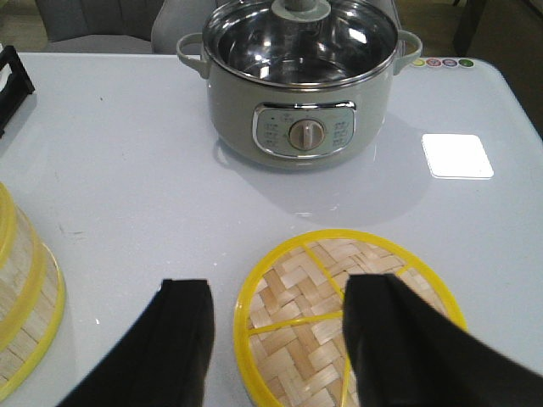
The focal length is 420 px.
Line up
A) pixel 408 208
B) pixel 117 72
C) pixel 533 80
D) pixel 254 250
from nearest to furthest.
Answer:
pixel 254 250 < pixel 408 208 < pixel 117 72 < pixel 533 80

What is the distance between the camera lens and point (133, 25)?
135.9cm

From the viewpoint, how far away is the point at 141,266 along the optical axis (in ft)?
1.511

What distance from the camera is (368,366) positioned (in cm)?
8.5

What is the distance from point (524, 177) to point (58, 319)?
58.0 centimetres

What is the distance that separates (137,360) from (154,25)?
2.713ft

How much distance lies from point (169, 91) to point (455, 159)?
44.6cm

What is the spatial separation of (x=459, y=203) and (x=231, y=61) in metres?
0.334

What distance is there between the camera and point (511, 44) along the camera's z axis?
1.343 metres

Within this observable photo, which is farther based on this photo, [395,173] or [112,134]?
[112,134]

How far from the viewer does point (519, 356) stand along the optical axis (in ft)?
1.307

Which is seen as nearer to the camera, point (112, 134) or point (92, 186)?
point (92, 186)

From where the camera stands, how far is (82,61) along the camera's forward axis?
0.738m

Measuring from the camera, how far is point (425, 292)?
0.418 meters

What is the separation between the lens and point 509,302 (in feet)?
1.429

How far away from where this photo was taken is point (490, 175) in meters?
0.558

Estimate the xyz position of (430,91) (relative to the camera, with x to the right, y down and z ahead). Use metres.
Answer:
(0.263, -0.165, 0.684)

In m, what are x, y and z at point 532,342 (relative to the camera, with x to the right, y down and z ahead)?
(0.255, 0.144, 0.407)

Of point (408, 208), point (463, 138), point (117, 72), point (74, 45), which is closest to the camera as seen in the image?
point (408, 208)

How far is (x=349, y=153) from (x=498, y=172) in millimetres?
207

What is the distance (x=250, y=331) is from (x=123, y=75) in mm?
509

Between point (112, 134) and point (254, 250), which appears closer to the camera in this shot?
point (254, 250)

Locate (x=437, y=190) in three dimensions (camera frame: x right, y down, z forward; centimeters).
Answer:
(21.7, -0.4, 54.1)
